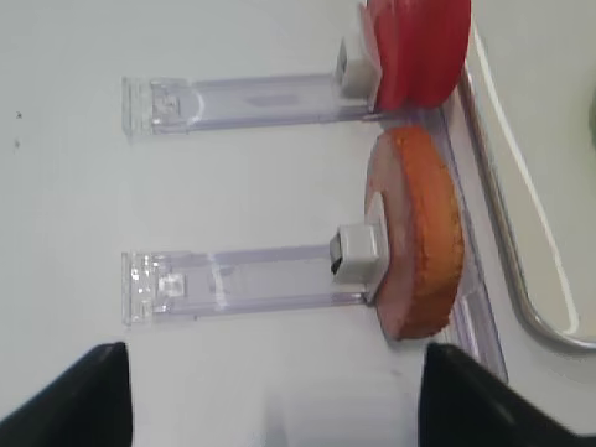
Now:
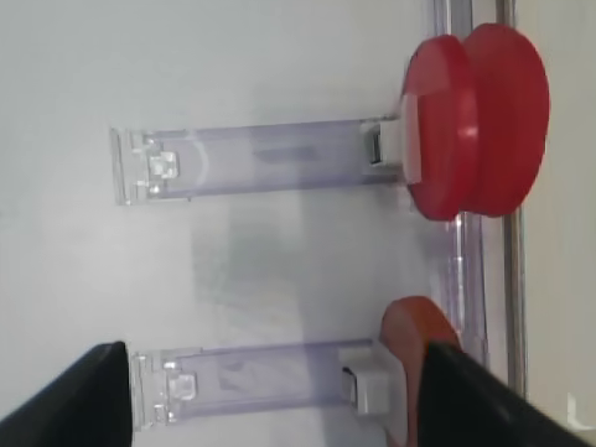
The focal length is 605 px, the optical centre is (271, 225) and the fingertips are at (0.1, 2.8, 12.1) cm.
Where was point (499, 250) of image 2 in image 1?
[472, 167]
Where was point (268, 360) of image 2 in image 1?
[258, 265]
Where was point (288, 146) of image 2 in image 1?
[273, 94]
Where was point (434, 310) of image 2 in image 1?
[411, 132]
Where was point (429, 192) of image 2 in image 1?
[387, 85]
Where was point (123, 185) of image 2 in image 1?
[129, 118]
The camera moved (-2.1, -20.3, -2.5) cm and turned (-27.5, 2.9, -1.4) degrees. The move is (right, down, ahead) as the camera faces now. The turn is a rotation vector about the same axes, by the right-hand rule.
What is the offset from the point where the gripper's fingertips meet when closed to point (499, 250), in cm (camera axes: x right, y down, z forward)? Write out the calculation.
Same point in image 1: (472, 167)
Lens distortion: small
Without the rotation = (472, 167) rotated by (27.5, -2.9, 1.4) degrees = (477, -157)
Shift in y = -157 - 250 = -407 px
Pixels from centre = -157 - 225 = -382 px
Depth = (focal length * move down - pixels from centre * move ahead) / shift = (605 * (-20.3) - (-382) * (-2.5)) / (-407) = (-12281.5 - 955) / (-407) = -13236.5 / (-407) = 32.5 cm
Right of the camera = (x - centre x) * depth / focal length = (499 - 271) * 32.5 / 605 = 12.2 cm
Down from the camera = (y - centre y) * depth / focal length = (250 - 225) * 32.5 / 605 = 1.3 cm
From the fingertips = (right, down, depth) - fingertips = (12.2, 1.3, 32.5) - (0.1, 2.8, 12.1) = (12.1, -1.5, 20.4) cm
Between the fingers? no
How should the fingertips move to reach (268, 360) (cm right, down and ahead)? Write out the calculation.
Same point in image 1: (258, 265)
Lens distortion: small
Without the rotation = (258, 265) rotated by (27.5, -2.9, 1.4) degrees = (227, -42)
Shift in y = -42 - 360 = -402 px
Pixels from centre = -42 - 225 = -267 px
Depth = (focal length * move down - pixels from centre * move ahead) / shift = (605 * (-20.3) - (-267) * (-2.5)) / (-402) = (-12281.5 - 667.5) / (-402) = -12949 / (-402) = 32.2 cm
Right of the camera = (x - centre x) * depth / focal length = (268 - 271) * 32.2 / 605 = -0.2 cm
Down from the camera = (y - centre y) * depth / focal length = (360 - 225) * 32.2 / 605 = 7.2 cm
From the fingertips = (right, down, depth) - fingertips = (-0.2, 7.2, 32.2) - (0.1, 2.8, 12.1) = (-0.3, 4.4, 20.1) cm
Between the fingers? no
